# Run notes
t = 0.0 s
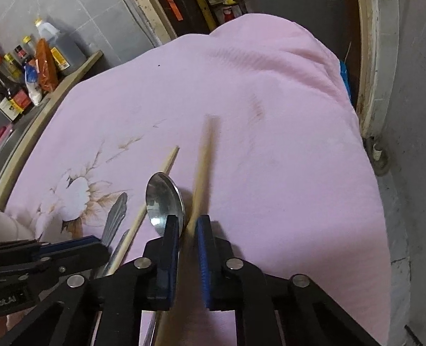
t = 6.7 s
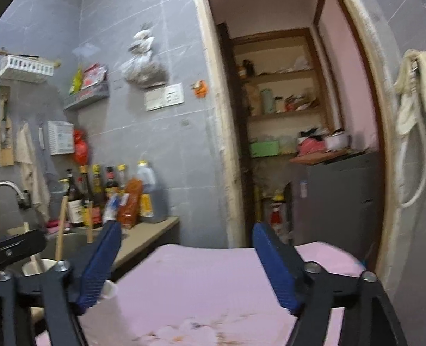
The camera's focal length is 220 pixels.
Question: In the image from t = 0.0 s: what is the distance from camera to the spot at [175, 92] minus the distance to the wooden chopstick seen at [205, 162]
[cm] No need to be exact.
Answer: 7 cm

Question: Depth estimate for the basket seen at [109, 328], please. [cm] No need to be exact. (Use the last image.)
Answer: 18 cm

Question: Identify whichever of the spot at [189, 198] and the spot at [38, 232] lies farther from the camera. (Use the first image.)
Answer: the spot at [38, 232]

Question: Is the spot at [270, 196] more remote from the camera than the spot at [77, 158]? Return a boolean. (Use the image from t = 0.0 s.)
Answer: false

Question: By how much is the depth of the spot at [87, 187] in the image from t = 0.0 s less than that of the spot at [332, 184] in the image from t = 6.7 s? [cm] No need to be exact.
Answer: 87 cm

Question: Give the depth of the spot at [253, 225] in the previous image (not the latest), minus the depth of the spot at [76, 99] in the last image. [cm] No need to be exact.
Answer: -73 cm

